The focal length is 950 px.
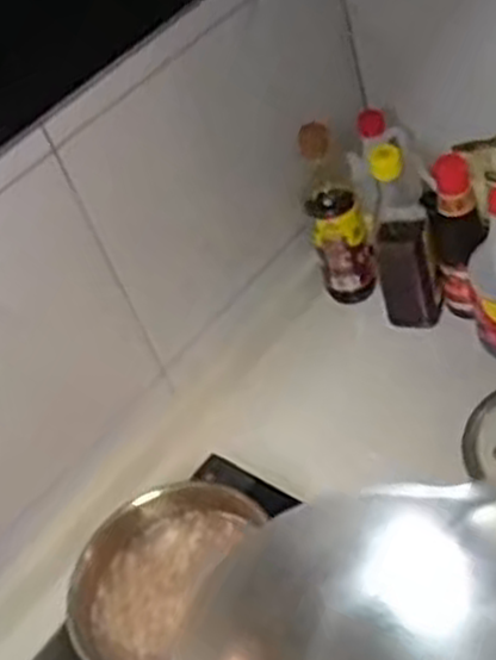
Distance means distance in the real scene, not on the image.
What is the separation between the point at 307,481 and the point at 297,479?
0.041ft

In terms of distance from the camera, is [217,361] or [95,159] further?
[217,361]

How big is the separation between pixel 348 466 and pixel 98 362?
1.113ft

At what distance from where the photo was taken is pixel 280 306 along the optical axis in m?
1.161

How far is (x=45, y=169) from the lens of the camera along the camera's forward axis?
34.93 inches

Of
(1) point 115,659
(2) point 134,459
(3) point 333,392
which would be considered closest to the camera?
(1) point 115,659

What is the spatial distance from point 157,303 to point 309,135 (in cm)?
25.5

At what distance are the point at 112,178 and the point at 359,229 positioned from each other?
365 mm

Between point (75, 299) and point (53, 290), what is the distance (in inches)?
1.15

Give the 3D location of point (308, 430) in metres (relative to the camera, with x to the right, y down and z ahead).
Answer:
(0.073, 0.120, 1.158)

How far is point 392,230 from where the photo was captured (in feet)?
3.722

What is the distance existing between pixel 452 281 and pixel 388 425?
200mm

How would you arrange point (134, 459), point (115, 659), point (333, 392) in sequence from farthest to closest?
point (333, 392) > point (134, 459) > point (115, 659)

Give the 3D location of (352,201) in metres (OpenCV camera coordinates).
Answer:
(0.129, -0.158, 1.166)

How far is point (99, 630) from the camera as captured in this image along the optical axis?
2.773 ft

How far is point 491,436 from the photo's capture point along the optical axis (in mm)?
1031

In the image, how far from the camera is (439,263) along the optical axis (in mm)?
1125

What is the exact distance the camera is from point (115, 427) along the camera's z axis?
1.046 meters

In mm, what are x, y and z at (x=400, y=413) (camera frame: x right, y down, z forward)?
(191, 105, 1199)

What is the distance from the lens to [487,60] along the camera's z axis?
129.2cm

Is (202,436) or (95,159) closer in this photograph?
(95,159)

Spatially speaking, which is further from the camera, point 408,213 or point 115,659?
point 408,213

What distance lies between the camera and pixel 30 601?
102.4cm
